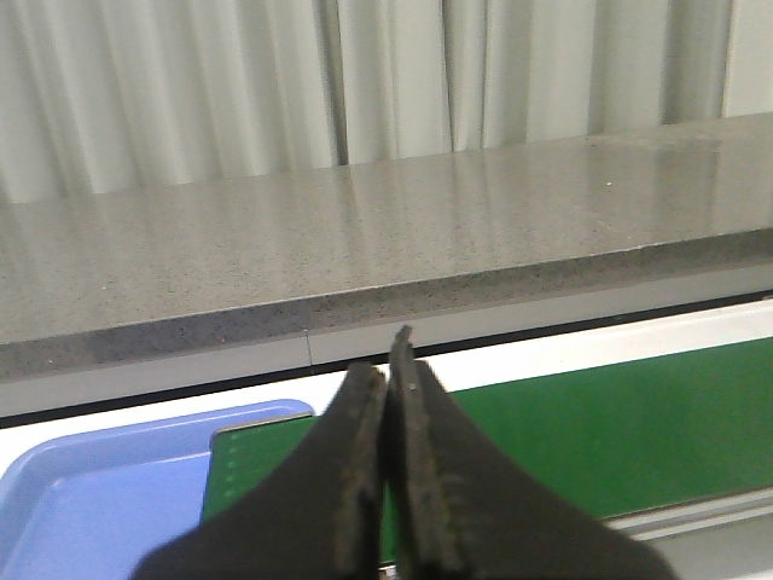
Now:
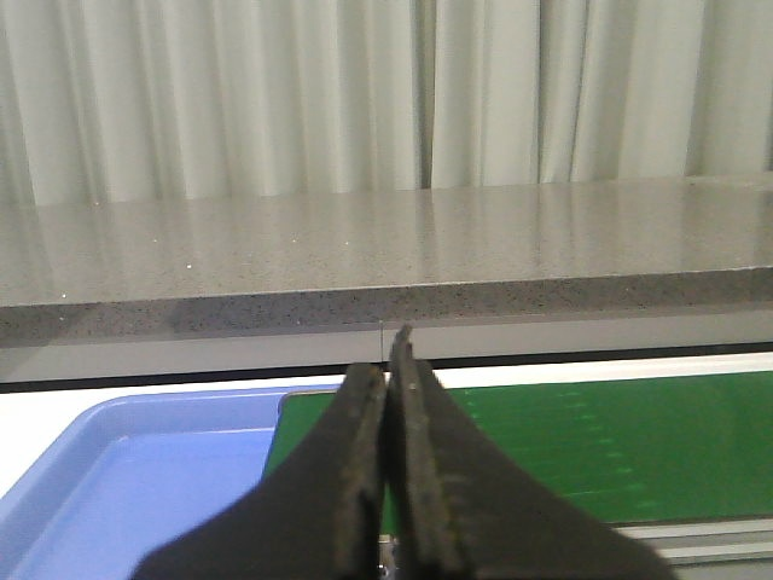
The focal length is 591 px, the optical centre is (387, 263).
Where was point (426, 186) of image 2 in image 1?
[344, 162]
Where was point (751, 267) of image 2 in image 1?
[641, 246]
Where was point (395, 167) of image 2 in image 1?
[310, 145]
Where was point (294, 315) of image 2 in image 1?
[218, 334]
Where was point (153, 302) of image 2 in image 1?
[70, 337]
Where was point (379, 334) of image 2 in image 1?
[305, 340]
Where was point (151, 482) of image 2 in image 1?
[91, 526]
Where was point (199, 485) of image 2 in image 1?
[140, 524]
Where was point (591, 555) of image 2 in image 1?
on the gripper
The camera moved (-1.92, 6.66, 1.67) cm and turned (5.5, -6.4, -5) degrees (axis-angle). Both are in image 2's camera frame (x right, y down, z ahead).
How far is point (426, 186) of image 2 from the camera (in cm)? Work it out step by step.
In image 1: (344, 162)
Lens distortion: small
Corrected for the turn = (344, 162) rotated by (-5.5, 6.4, 5) degrees = (417, 219)
Parallax in y = 219 - 186 = 33 px
Pixels from centre = 219 - 263 = -44 px
Depth = (focal length * move down - pixels from centre * move ahead) / parallax = (591 * 6.66 - (-44) * 1.67) / 33 = (3936.06 - (-73.48)) / 33 = 4009.54 / 33 = 121.5 cm
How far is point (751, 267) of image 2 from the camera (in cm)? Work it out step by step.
In image 1: (641, 246)
Lens distortion: small
Corrected for the turn = (641, 246) rotated by (-5.5, 6.4, 5) degrees = (723, 330)
Parallax in y = 330 - 267 = 63 px
Pixels from centre = 330 - 263 = 67 px
Depth = (focal length * move down - pixels from centre * move ahead) / parallax = (591 * 6.66 - 67 * 1.67) / 63 = (3936.06 - 111.89) / 63 = 3824.17 / 63 = 60.7 cm
